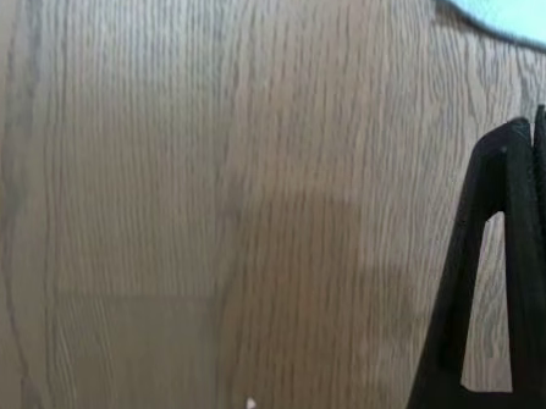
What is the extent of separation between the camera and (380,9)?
24.12 inches

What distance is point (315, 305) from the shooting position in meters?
0.63

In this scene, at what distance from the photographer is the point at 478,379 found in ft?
1.86

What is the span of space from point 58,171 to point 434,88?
1.002 feet

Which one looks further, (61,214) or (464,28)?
(61,214)

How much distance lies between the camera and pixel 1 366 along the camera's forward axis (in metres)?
0.69

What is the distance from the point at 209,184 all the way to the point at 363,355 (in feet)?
0.59

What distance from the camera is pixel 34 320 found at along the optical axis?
68.6 cm

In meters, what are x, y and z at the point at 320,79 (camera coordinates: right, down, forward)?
(0.037, -0.099, 0.625)

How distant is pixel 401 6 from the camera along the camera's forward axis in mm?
608

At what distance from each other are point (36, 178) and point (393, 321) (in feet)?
1.00

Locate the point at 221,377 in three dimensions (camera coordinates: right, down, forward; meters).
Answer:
(-0.037, 0.133, 0.645)

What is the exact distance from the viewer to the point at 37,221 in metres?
0.69

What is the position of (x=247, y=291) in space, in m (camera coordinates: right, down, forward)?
(-0.018, 0.066, 0.640)

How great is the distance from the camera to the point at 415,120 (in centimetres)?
60.5

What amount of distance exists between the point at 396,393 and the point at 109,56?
349 mm

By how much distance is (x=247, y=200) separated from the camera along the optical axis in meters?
0.64

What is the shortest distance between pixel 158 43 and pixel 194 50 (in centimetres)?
3.0

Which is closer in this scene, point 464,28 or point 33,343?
point 464,28

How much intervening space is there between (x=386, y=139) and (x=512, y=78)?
109 millimetres
